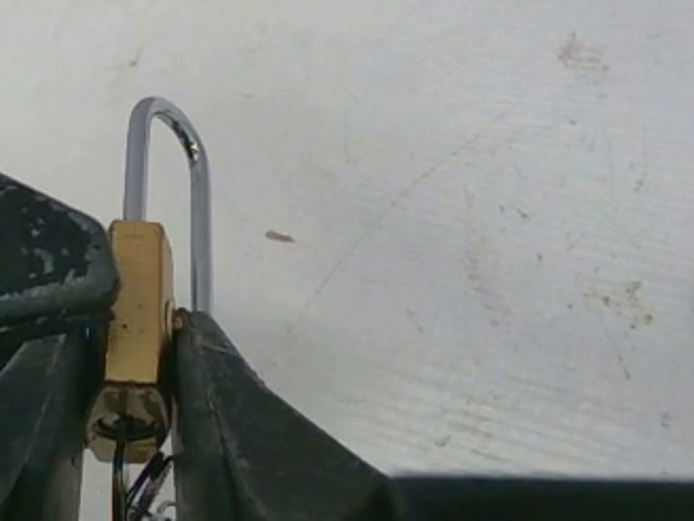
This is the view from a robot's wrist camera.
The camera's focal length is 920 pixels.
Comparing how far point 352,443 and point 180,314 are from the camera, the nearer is point 180,314.
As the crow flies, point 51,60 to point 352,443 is 24.6 centimetres.
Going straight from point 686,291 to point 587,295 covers 2.9 centimetres.
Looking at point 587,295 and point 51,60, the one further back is point 51,60.
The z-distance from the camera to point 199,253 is 36.9 centimetres.
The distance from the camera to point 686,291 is 32.0 centimetres.
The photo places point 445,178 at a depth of 35.7 centimetres.
